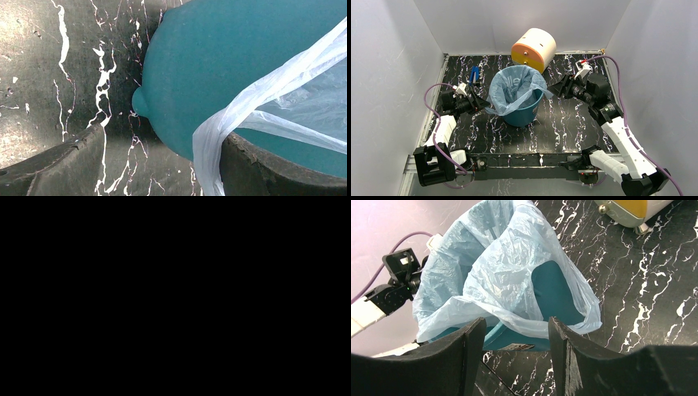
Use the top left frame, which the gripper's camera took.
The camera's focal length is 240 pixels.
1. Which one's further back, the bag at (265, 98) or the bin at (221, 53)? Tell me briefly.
Looks like the bin.
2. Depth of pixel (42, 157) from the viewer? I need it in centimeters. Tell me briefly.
It's about 8.9cm away.
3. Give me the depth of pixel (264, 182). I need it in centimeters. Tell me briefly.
The depth is 8.0cm.
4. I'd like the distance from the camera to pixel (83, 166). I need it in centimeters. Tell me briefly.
10.8cm, roughly.
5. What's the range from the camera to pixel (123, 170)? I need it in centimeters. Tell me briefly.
27.5cm or so.
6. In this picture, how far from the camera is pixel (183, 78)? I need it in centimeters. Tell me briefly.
Its depth is about 21.4cm.
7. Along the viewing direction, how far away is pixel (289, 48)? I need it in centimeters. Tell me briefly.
Close to 16.1cm.
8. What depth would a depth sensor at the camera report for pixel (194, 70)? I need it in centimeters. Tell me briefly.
I'd say 20.7cm.
